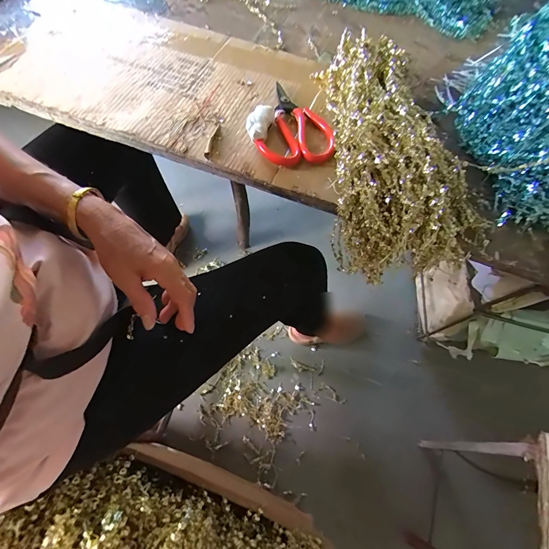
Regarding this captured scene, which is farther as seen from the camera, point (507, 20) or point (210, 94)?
point (507, 20)

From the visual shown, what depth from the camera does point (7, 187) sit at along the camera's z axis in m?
0.306

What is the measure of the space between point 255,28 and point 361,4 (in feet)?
0.762

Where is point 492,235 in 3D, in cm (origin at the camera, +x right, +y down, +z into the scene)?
(27.5, -4.9, 38.6)

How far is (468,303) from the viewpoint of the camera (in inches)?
25.62

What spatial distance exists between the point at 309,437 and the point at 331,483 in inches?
8.25

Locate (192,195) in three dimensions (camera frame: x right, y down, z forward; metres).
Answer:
(-0.265, -0.256, 0.990)

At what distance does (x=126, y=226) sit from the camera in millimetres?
314

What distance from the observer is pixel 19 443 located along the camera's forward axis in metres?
0.267

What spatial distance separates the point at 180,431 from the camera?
0.781 metres

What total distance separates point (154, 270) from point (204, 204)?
0.717 metres

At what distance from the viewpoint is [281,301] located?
0.498m

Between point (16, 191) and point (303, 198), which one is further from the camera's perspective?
point (303, 198)

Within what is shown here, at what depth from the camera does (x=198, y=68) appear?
19.62 inches

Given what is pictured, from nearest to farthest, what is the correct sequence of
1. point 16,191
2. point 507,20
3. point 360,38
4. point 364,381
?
point 16,191 → point 360,38 → point 507,20 → point 364,381

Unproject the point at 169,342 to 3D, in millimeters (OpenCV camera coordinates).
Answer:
(-125, 81, 365)

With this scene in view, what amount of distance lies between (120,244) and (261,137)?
23.3 centimetres

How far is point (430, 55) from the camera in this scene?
54.7cm

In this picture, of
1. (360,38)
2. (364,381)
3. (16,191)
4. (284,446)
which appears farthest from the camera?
(364,381)

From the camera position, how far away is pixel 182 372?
0.367 meters

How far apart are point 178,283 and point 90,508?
0.309 metres

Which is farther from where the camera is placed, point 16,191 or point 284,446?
point 284,446

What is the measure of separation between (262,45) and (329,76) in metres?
0.148
